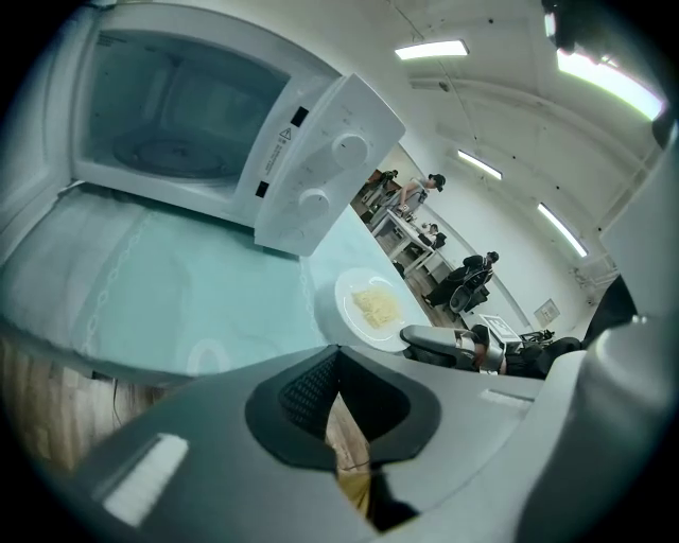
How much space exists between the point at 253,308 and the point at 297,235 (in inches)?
4.55

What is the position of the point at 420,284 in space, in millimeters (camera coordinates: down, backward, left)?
(353, -3131, -1733)

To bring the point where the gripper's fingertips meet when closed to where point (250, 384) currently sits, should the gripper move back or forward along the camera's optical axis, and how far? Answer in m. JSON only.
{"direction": "back", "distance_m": 0.060}

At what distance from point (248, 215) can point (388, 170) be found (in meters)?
5.44

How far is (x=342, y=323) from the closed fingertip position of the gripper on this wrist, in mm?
95

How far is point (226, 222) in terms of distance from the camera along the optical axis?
0.743ft

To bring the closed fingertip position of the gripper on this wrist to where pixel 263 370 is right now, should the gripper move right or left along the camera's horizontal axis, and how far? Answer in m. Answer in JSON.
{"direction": "left", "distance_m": 0.043}

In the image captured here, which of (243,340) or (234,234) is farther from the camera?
(234,234)

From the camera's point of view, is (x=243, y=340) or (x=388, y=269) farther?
(x=388, y=269)

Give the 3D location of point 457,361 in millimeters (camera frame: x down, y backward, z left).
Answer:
(131, -174, -167)

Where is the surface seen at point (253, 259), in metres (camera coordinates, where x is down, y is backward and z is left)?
(-0.013, -0.217, 0.124)

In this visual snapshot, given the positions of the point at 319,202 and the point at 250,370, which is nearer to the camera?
the point at 250,370

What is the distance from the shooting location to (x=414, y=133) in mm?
3045

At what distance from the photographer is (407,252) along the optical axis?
3.94 m

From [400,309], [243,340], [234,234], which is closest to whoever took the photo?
[243,340]

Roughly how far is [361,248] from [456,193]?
186.63 inches

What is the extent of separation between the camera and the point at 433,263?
3.97 meters

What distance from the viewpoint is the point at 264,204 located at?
19.3cm

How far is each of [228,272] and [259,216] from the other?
0.09 meters

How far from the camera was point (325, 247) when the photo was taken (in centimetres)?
36.9

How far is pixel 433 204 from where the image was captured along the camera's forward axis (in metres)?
3.98

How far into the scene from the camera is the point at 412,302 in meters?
0.45

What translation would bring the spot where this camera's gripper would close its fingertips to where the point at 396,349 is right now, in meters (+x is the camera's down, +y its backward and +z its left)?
(0.059, -0.089, -0.072)

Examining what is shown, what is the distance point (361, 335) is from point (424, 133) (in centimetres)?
502.0

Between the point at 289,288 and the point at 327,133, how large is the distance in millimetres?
201

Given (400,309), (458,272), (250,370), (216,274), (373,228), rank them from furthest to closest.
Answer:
(458,272)
(373,228)
(400,309)
(216,274)
(250,370)

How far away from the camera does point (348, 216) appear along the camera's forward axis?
66.0cm
